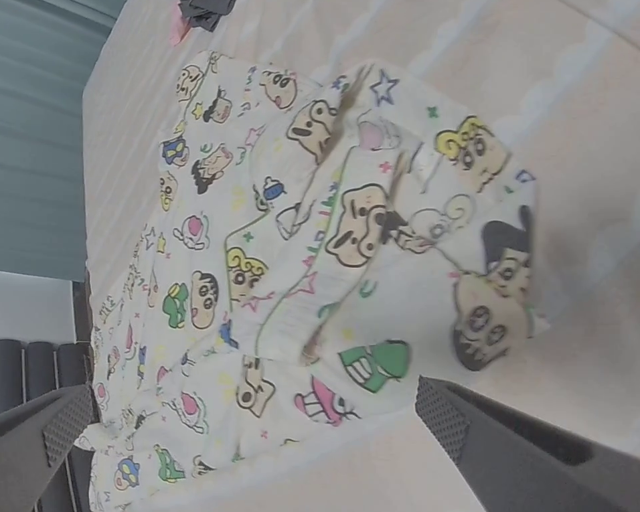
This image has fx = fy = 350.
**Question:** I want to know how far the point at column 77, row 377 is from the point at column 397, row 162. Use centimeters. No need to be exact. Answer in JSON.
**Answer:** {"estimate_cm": 210}

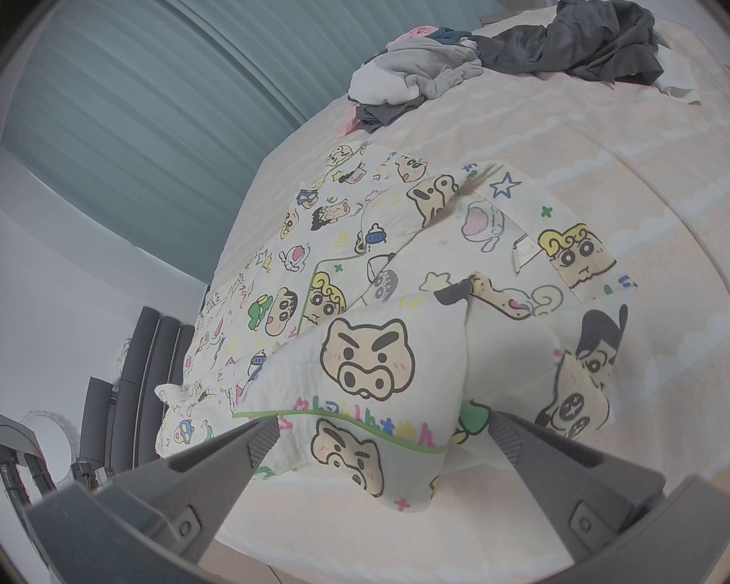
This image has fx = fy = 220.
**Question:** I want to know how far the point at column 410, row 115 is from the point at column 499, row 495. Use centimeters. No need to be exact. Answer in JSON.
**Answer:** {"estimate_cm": 47}

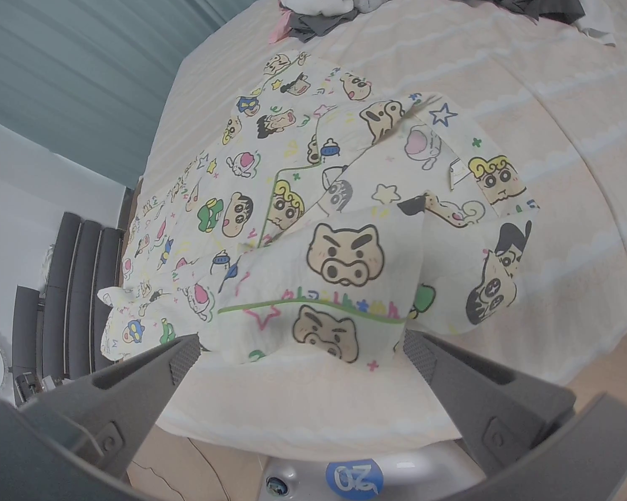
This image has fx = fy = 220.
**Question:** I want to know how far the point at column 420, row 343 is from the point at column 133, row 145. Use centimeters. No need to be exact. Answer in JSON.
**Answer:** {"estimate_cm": 212}

